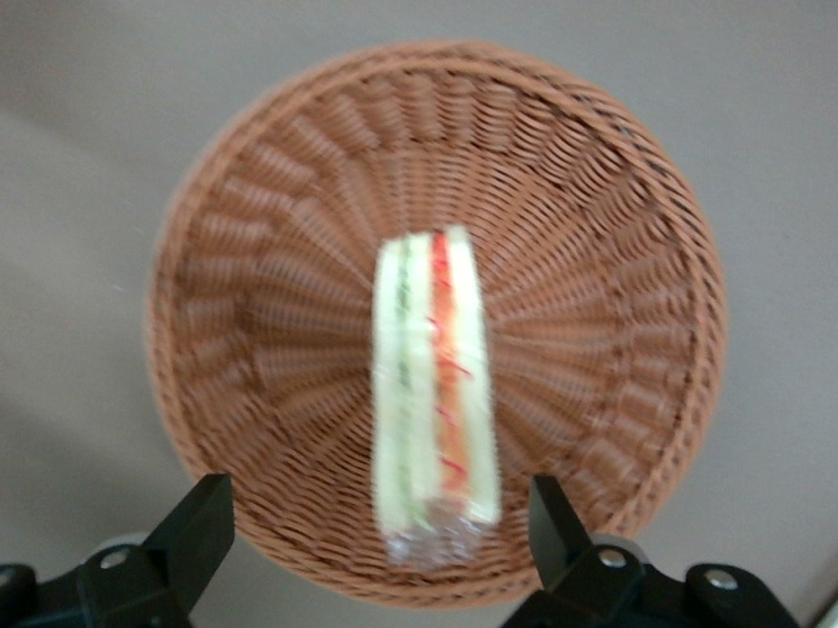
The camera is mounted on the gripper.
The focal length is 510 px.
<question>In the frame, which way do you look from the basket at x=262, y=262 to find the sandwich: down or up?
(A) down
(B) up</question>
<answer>A</answer>
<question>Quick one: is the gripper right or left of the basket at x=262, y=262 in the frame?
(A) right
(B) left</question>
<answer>A</answer>
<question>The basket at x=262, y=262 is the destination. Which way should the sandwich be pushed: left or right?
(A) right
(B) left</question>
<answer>B</answer>
